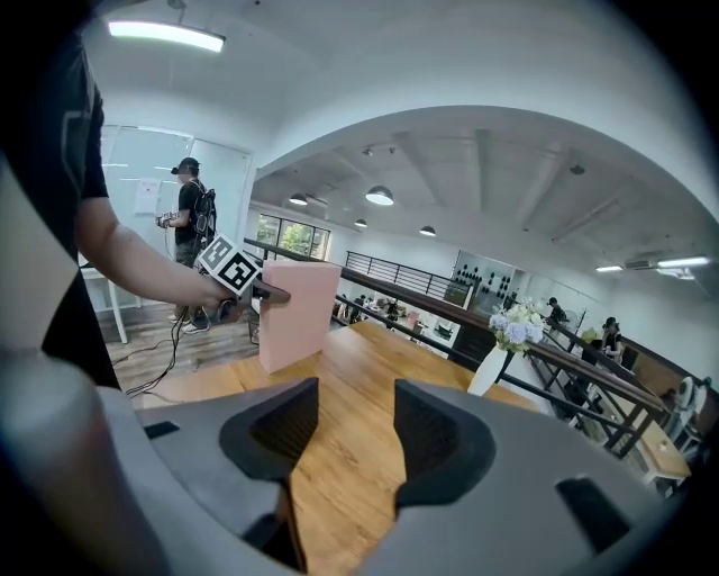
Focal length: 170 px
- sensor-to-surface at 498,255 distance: 4.90 m
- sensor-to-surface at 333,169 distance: 4.18 m
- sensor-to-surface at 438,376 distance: 0.60 m
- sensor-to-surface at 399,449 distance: 0.31 m
